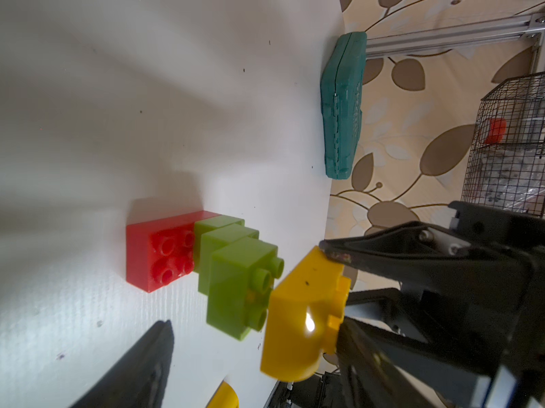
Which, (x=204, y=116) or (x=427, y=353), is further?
(x=204, y=116)

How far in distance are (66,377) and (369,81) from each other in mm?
824

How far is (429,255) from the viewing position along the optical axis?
12.5 centimetres

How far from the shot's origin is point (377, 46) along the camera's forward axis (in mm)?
654

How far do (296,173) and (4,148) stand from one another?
12.95 inches

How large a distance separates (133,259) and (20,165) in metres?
0.062

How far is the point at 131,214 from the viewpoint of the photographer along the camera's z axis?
121 mm

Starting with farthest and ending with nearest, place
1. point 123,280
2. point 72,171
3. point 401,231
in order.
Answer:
1. point 401,231
2. point 123,280
3. point 72,171

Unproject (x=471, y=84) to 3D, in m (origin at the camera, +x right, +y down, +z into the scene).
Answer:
(0.493, -0.280, 0.606)

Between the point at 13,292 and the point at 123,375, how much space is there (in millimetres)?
62

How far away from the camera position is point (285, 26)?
264 mm

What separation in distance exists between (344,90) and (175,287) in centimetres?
40.0

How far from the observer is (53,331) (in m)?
0.094

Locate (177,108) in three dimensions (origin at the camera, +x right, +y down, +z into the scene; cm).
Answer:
(-6.0, -5.7, 14.0)

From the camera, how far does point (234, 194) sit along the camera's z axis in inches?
8.39

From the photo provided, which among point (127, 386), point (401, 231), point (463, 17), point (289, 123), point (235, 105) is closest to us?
point (127, 386)

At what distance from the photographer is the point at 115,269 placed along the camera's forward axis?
0.117m

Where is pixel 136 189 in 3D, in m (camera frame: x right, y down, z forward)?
(-0.076, -0.008, 0.122)

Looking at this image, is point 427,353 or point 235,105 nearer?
point 427,353

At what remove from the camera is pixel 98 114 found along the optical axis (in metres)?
0.099

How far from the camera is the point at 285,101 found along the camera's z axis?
0.962 feet
